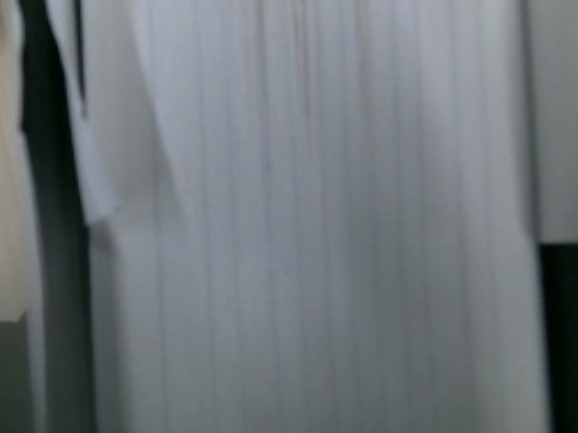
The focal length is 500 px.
The camera depth at the point at (5, 134) is 229 mm.
A string stretched from the point at (8, 47) to the point at (10, 81) would measure 18 mm.
The depth of the point at (8, 47) is 233 mm.
The point at (10, 270) appears at a camera distance of 225 mm.
The camera is separated from the point at (10, 81) by 232 mm.
From the lens, the point at (28, 210) is about 229 mm away.
The direct distance between the point at (28, 210) and the point at (5, 134) works out to 40 mm.
